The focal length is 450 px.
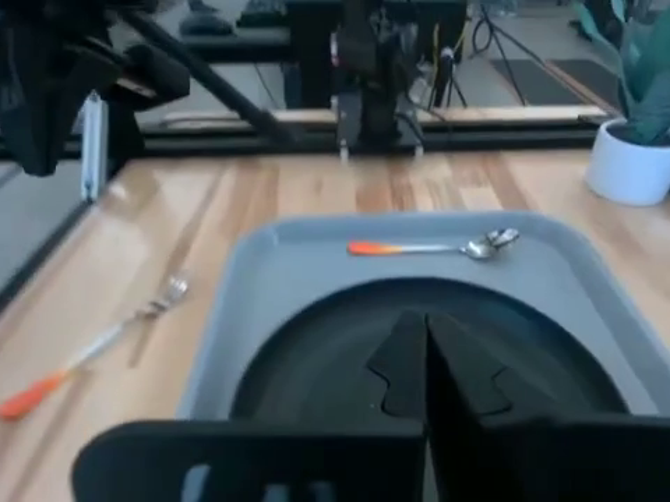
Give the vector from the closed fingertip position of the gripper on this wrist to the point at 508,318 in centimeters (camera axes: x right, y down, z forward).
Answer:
(11.8, 3.4, 24.1)

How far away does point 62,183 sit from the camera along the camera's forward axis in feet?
2.064

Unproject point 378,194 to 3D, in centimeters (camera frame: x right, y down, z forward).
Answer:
(5.6, -7.0, 56.6)

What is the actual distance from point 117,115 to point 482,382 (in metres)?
0.685

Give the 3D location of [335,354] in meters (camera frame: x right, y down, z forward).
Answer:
(0.001, 0.078, 0.343)

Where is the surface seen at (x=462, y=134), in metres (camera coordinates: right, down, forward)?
(0.194, -0.176, 0.673)

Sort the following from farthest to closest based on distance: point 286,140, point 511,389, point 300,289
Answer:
point 286,140, point 300,289, point 511,389

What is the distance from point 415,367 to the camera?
7.2 centimetres

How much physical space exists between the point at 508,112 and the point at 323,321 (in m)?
0.592

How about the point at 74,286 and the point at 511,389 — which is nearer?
the point at 511,389

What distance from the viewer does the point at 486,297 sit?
0.358 meters

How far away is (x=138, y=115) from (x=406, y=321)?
0.784 m

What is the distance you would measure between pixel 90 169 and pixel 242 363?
1.270 feet

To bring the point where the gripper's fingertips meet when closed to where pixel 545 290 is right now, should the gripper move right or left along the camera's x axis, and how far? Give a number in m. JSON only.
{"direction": "right", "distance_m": 0.176}

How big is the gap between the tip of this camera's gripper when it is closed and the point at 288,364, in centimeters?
23.3

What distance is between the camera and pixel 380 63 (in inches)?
22.49

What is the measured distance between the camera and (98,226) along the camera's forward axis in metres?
0.541

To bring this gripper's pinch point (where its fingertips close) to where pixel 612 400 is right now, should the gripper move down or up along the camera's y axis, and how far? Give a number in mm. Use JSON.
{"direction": "down", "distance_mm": 77}

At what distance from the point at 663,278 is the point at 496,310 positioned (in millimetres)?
197

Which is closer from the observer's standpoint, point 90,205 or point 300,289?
point 300,289

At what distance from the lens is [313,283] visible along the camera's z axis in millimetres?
435

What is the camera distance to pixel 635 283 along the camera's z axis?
407 millimetres

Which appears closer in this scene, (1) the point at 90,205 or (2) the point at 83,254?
(2) the point at 83,254

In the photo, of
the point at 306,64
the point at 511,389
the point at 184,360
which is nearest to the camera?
the point at 511,389

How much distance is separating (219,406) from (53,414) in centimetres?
12.1

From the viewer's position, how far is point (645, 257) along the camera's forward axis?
43.7 cm

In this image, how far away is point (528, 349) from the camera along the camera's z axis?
333 millimetres
